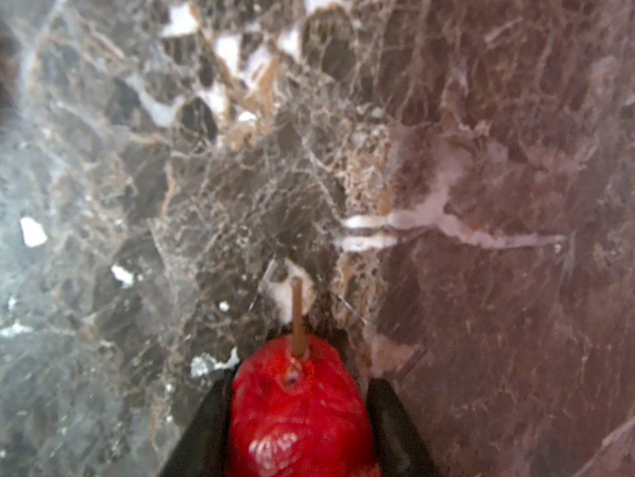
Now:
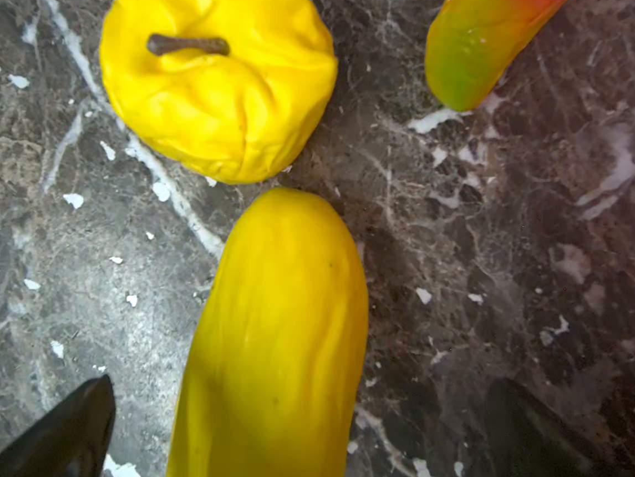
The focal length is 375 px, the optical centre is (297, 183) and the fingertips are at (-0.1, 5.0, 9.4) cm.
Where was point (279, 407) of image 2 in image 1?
out of view
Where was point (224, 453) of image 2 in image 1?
out of view
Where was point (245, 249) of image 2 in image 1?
out of view
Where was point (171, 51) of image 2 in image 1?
out of view
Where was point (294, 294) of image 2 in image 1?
out of view
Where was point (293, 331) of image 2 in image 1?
out of view
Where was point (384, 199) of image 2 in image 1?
[32, 33]
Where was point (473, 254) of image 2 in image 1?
[154, 212]
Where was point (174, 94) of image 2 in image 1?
out of view
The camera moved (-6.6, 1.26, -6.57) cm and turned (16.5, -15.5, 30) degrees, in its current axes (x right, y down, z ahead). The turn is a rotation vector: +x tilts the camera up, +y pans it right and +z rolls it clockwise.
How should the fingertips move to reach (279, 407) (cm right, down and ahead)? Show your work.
Match in image 1: out of view, so can't triangulate
Depth by eye ≈ 9.5 cm
Right of the camera ≈ -0.5 cm
Down from the camera ≈ 5.3 cm
From the fingertips = (right, down, depth) - fingertips = (-0.5, 5.3, 9.5) - (-0.1, 5.0, 9.4) = (-0.4, 0.3, 0.1) cm
Between the fingers? yes
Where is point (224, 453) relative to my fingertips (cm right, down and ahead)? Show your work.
Match in image 1: out of view, so can't triangulate
Depth by eye ≈ 9.8 cm
Right of the camera ≈ -1.9 cm
Down from the camera ≈ 6.6 cm
From the fingertips = (right, down, depth) - fingertips = (-1.9, 6.6, 9.8) - (-0.1, 5.0, 9.4) = (-1.8, 1.6, 0.4) cm
Between the fingers? maybe
